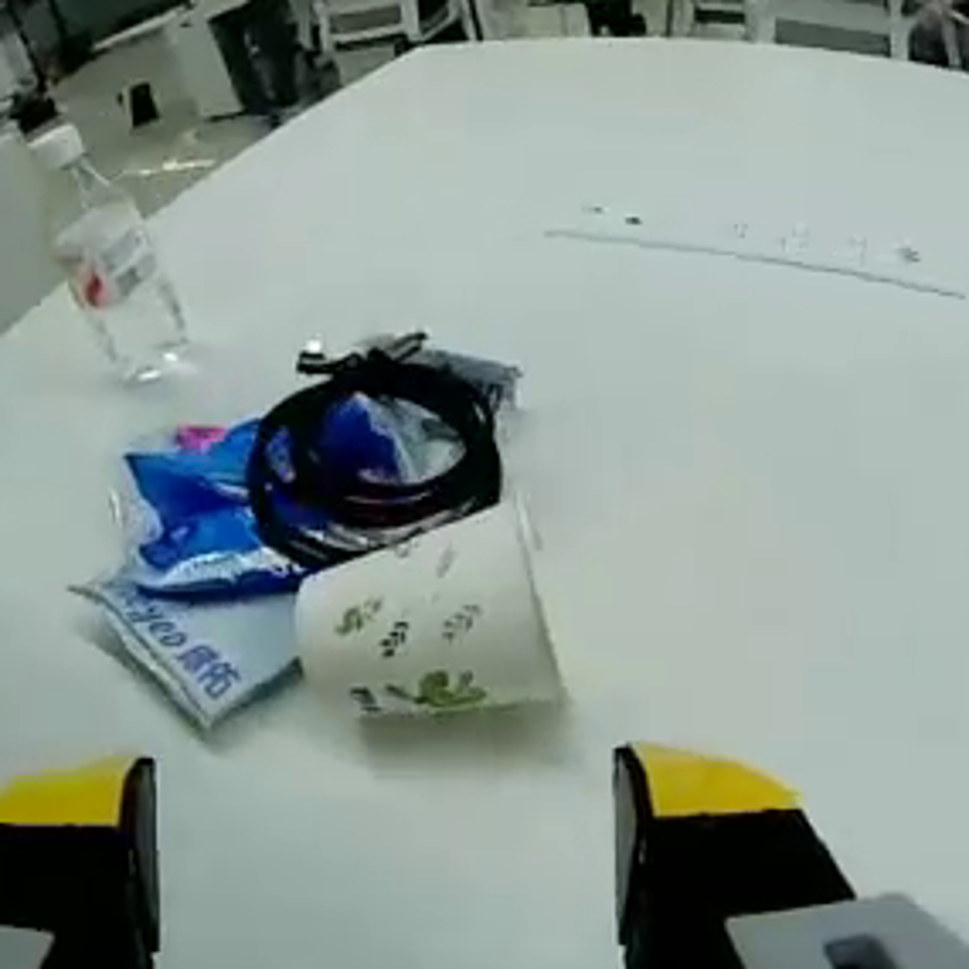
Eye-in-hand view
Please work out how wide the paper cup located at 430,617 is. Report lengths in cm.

Something like 5.5 centimetres.

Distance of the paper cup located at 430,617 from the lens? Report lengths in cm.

Its depth is about 21.1 centimetres.

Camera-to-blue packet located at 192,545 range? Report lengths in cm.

Roughly 30.9 centimetres.

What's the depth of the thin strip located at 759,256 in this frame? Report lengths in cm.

It's roughly 39.7 centimetres from the lens.

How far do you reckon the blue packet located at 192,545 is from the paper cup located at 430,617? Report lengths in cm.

~13.9 centimetres

